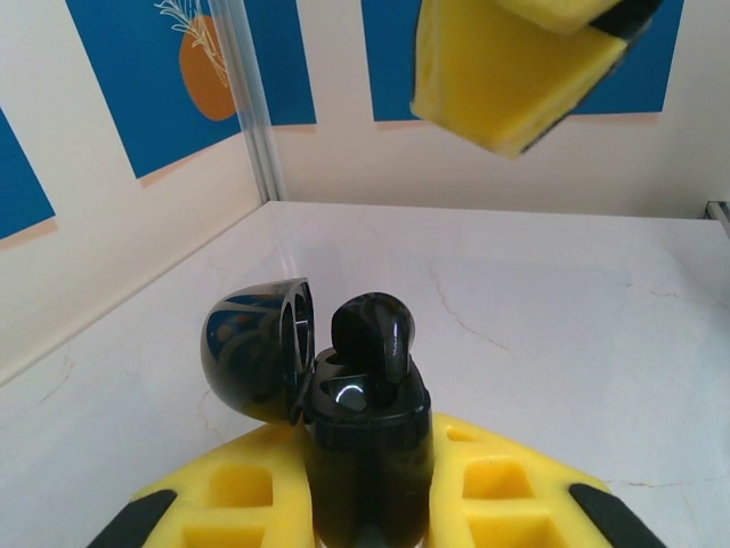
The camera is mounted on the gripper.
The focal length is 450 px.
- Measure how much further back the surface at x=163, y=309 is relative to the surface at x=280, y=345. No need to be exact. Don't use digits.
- Twenty inches.
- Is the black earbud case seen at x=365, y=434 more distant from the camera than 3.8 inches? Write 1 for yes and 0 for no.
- 0
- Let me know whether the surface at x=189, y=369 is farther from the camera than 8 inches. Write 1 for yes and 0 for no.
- 1
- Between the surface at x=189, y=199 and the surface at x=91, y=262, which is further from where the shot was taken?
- The surface at x=189, y=199.
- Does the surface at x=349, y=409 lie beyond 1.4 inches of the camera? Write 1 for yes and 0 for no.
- 1
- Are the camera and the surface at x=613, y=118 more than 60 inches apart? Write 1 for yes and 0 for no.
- 0
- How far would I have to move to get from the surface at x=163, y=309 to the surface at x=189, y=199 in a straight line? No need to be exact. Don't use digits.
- Nine inches.
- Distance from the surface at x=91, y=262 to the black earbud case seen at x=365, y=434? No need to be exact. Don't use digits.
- Twenty-five inches.
